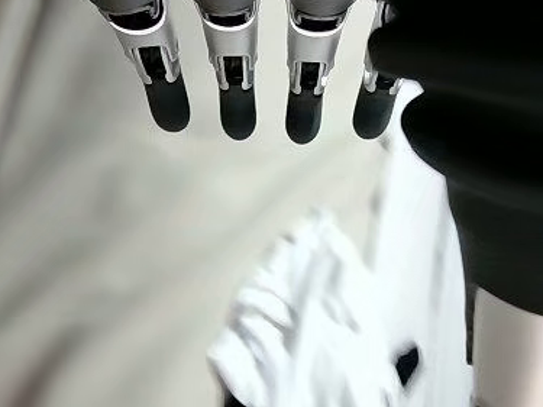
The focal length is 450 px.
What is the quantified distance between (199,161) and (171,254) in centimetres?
8.7

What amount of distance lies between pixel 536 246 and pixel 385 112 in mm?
92

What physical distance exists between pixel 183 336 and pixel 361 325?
7.57 inches

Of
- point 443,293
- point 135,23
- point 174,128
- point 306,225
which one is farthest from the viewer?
point 443,293

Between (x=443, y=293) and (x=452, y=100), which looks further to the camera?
(x=443, y=293)

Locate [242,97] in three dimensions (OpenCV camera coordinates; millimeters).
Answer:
(-11, -39, 169)

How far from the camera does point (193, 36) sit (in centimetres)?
41.1

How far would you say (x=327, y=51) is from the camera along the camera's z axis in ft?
0.463

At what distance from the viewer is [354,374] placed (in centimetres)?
45.9

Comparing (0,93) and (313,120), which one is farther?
(0,93)

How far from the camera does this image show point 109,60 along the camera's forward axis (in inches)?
15.99

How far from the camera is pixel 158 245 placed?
0.384 metres

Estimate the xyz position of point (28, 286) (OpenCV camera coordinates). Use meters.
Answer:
(-0.203, 0.069, 0.369)

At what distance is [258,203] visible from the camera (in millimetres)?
446

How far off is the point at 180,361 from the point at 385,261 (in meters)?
0.400

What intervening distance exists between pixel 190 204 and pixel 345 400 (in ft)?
0.840

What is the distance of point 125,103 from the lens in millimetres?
395

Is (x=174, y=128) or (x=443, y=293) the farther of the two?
(x=443, y=293)

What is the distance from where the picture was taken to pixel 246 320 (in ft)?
1.431

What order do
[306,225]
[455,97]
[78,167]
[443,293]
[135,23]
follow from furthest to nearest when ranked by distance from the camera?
1. [443,293]
2. [306,225]
3. [78,167]
4. [135,23]
5. [455,97]

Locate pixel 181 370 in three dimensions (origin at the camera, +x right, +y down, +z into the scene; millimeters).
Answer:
(-80, 147, 388)

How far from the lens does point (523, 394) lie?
76 millimetres

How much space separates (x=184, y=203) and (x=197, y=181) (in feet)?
0.077
